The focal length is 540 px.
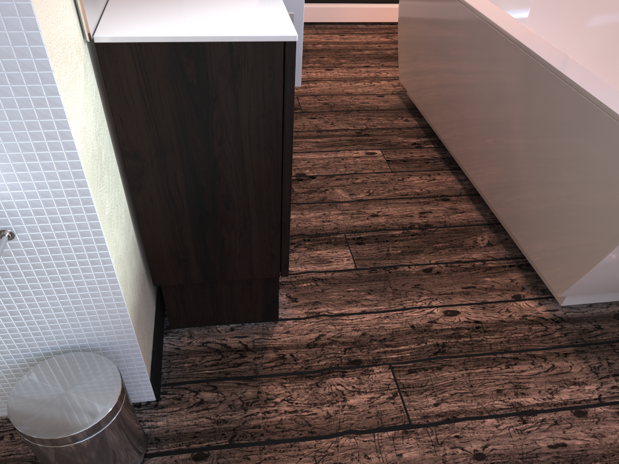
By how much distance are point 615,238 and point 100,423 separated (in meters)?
1.26

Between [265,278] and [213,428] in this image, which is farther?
[265,278]

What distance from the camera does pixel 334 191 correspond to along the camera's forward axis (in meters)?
2.20

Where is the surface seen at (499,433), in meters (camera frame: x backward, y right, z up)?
(-1.38, 0.49, -0.47)

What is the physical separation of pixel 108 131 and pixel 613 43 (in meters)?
2.13

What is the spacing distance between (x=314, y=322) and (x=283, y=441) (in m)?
0.40

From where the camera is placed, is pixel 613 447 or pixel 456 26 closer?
pixel 613 447

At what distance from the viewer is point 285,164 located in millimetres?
1207

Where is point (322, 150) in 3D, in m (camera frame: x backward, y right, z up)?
(-2.47, 0.06, 0.48)

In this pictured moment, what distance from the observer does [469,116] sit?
2.08m

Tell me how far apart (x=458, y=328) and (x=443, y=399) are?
0.27 m

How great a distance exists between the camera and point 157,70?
1016 millimetres

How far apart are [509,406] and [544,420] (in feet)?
0.30

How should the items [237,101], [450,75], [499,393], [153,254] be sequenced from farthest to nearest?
[450,75], [499,393], [153,254], [237,101]

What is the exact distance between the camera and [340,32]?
3.82 meters

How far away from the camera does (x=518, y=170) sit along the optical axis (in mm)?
1752

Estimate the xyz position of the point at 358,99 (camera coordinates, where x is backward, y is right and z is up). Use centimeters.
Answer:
(-293, 27, 84)

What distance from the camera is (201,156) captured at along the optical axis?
3.80ft

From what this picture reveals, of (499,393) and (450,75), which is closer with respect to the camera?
(499,393)

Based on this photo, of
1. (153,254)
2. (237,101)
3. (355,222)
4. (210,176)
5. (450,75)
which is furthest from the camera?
(450,75)

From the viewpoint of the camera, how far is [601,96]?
4.47 ft

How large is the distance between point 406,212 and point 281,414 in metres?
1.02

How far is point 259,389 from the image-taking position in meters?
1.45
